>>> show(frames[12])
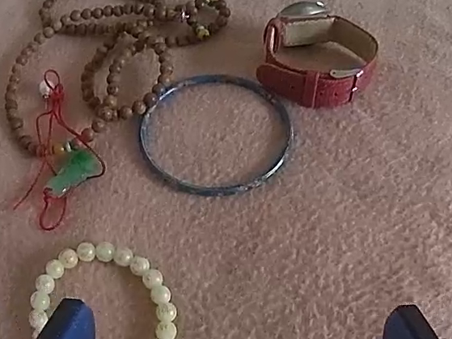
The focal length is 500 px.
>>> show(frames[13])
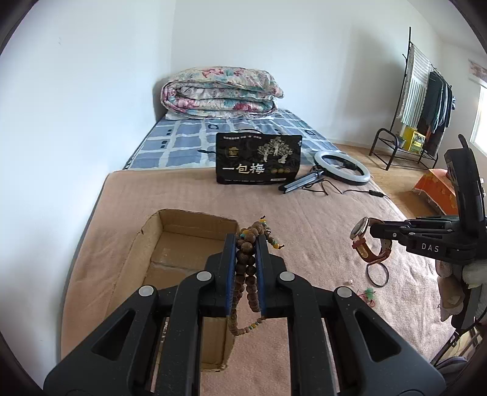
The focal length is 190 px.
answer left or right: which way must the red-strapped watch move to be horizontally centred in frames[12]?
Left
